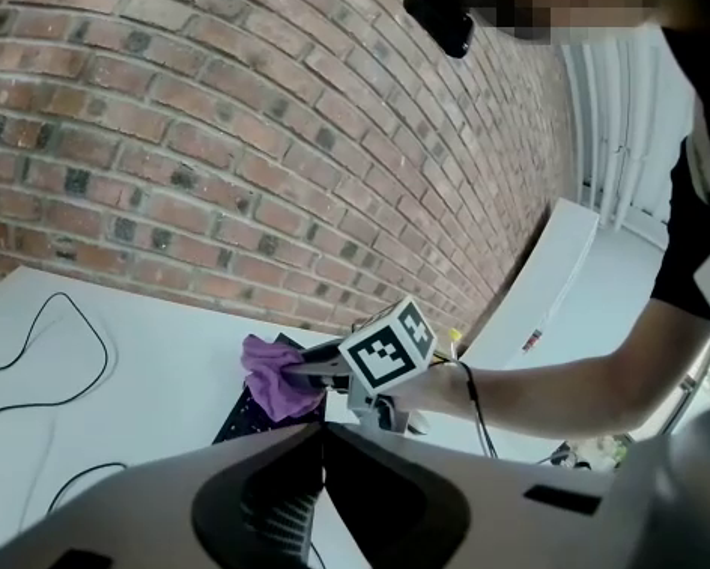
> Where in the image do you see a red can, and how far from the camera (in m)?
There isn't a red can in this view.
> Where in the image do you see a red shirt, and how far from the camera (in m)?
I don't see any red shirt in this image.
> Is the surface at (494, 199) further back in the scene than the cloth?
yes
